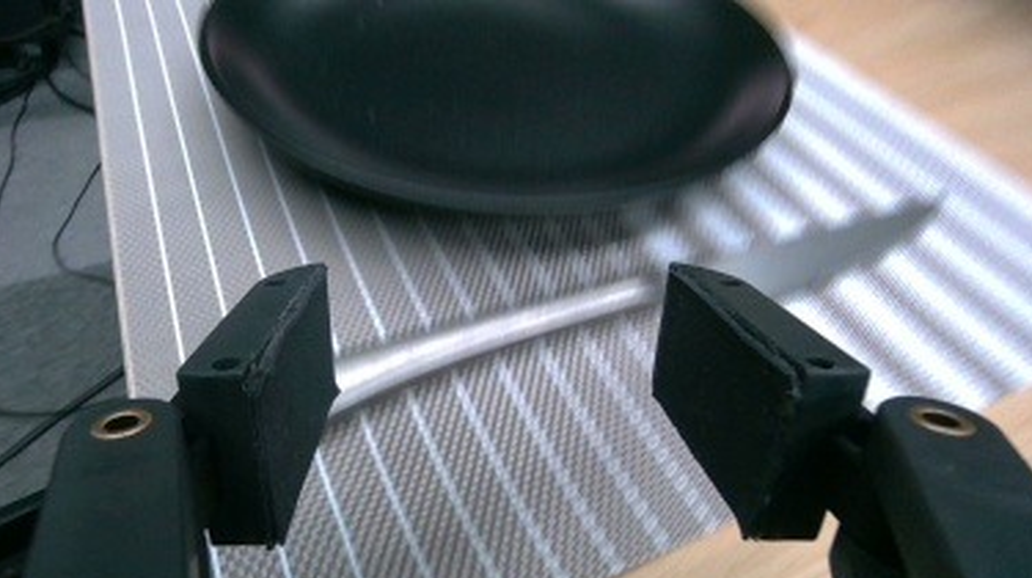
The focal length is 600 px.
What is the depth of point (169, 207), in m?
0.19
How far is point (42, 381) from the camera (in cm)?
88.9
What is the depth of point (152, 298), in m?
0.17
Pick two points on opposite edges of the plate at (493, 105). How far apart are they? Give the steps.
Actual span ~ 18.0 cm
Edge pixels: (232, 107), (788, 107)
Apparent span = 788 - 232 = 556 px
